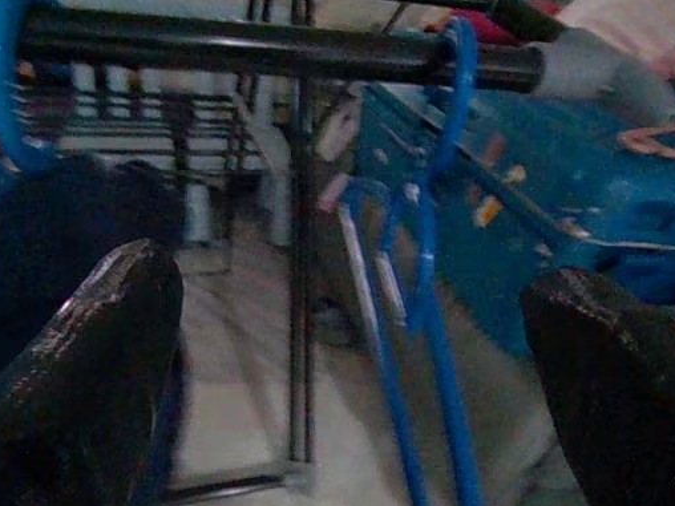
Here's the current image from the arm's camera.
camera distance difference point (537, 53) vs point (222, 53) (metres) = 0.05
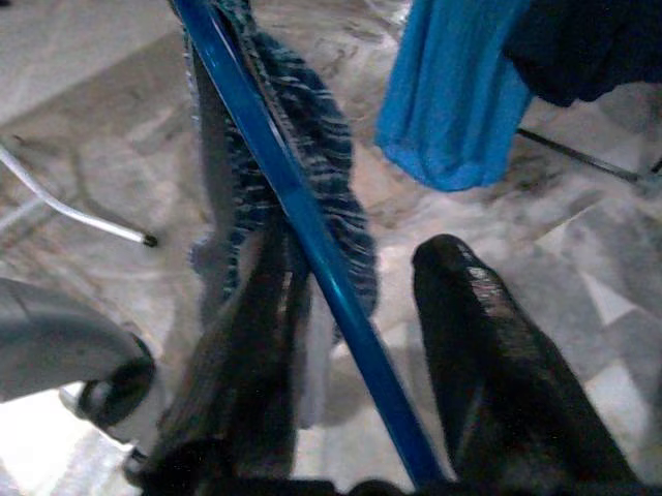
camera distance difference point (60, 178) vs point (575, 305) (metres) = 0.16
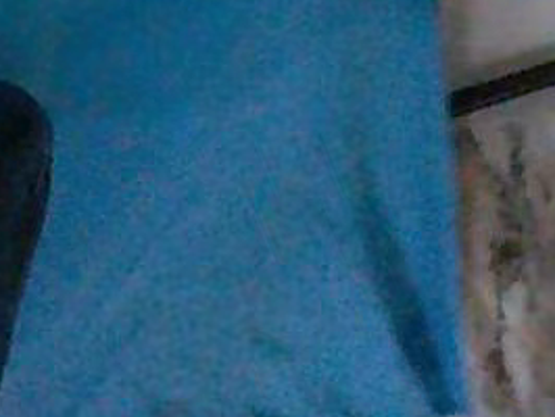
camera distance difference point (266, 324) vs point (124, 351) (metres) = 0.03
